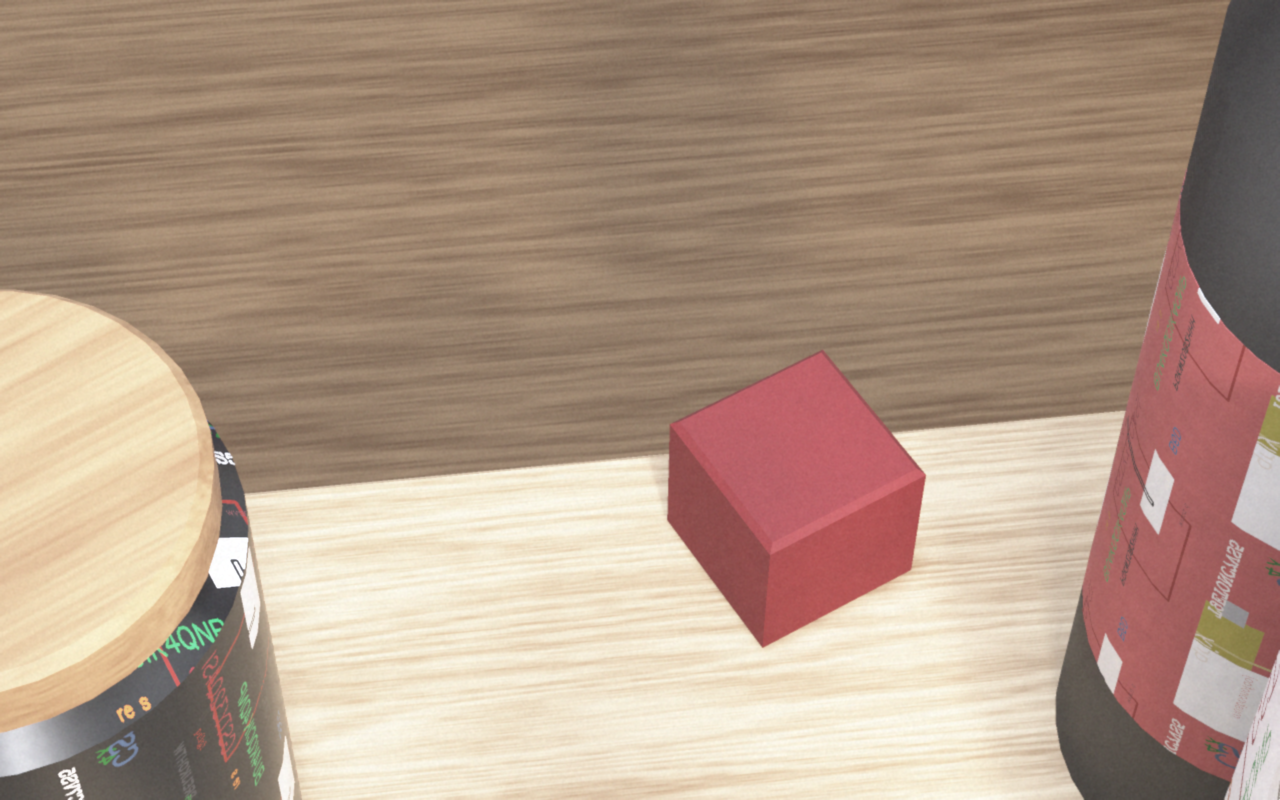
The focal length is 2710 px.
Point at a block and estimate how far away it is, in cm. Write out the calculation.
Position in the image: (793, 497)
Edge pixels: (740, 390), (851, 601)
Size in the image = √((851 − 740)² + (601 − 390)²) = 238 px
Real size ≈ 5.0 cm
Depth = focal length × real size ÷ size in the image = 2710 × 5.0 ÷ 238 = 56.9 cm
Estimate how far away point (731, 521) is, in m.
0.534
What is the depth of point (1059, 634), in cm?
55.4
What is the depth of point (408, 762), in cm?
53.5
